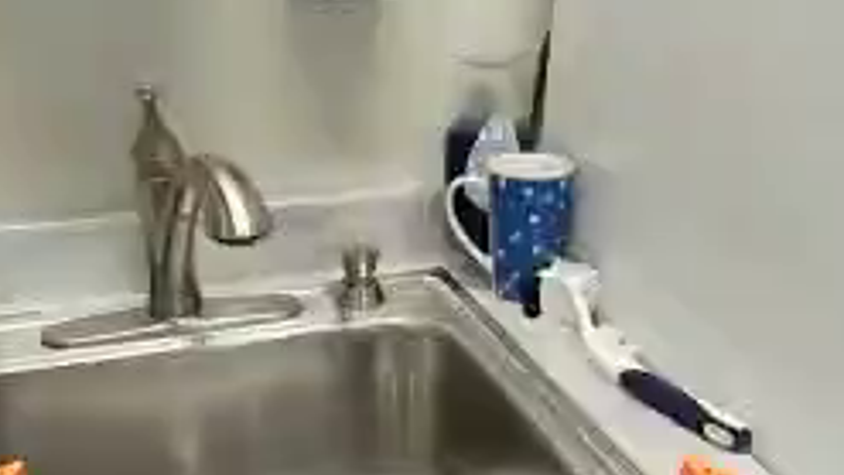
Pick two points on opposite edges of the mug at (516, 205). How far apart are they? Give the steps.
True size: about 11.5 cm
Opposite edges: (485, 166), (556, 254)
Size in pixels = sqrt((556 - 485)^2 + (254 - 166)^2) = 113 px
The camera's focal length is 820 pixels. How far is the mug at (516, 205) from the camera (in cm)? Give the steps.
Depth = focal length * true size / size in pixels = 820 * 11.5 / 113 = 83.5 cm
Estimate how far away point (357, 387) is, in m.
0.85
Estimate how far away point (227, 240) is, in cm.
59.6
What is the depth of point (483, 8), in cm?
88.4
